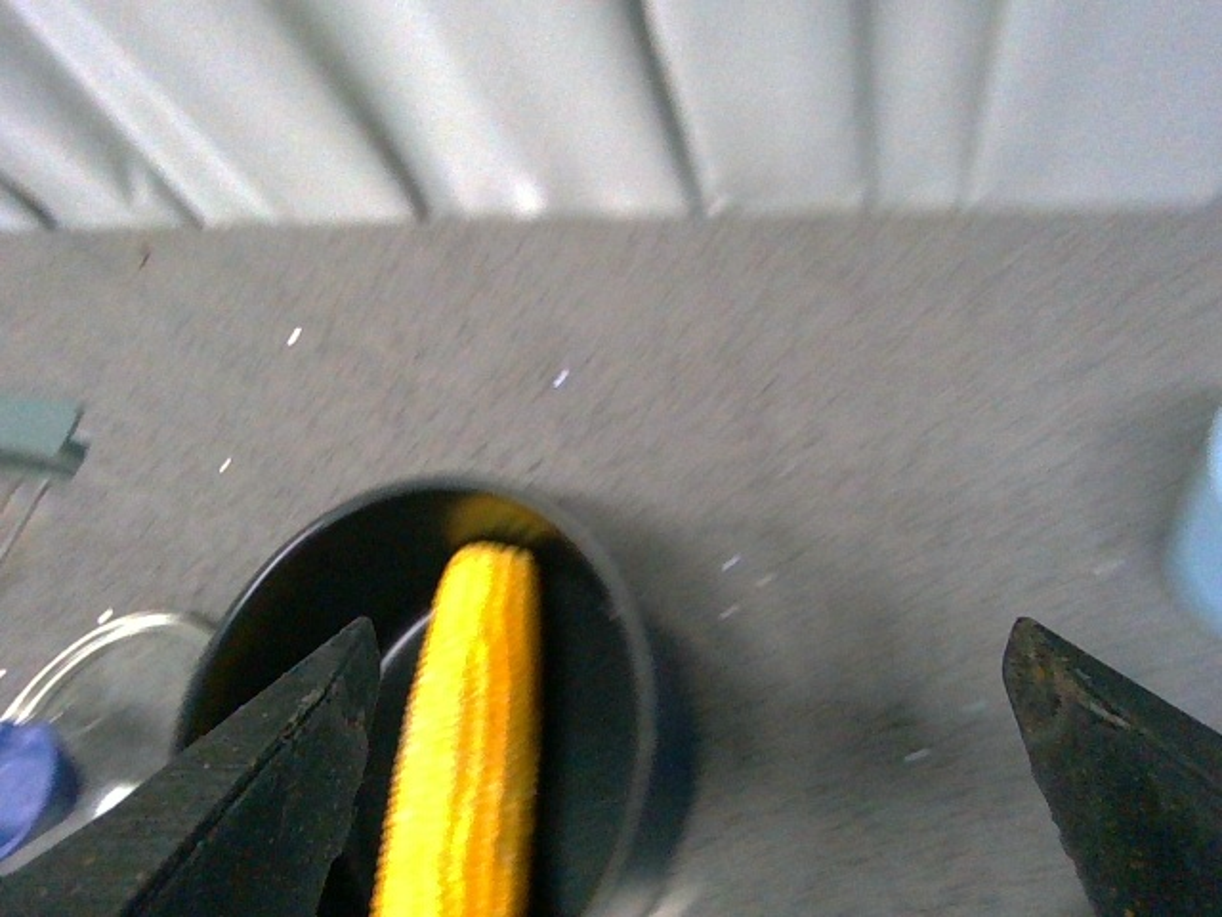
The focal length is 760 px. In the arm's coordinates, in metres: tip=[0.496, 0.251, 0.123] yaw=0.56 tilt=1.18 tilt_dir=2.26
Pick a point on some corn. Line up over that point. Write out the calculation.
Corn: at (466, 744)
Going straight down, the gripper lands at: (807, 877)
Error right in the picture ≈ -0.113 m
Error up in the picture ≈ 0.040 m
Picture right, in the arm's axes = (cos(yaw), sin(yaw)) = (cos(0.56), sin(0.56)) = (0.847, 0.531)
Picture up, in the arm's axes = (-sin(yaw), cos(yaw)) = (-0.531, 0.847)
Move = error right × picture right + error up × picture up = -0.113 × (0.847, 0.531) + 0.040 × (-0.531, 0.847) = (-0.117, -0.026) m
New position = tip + move = (0.496, 0.251) + (-0.117, -0.026) = (0.379, 0.225) m
Distance to move = √((-0.117)² + (-0.026)²) = 0.120 m
Already lined up (within 0.02 m)? 0.120 ≥ 0.02, so no
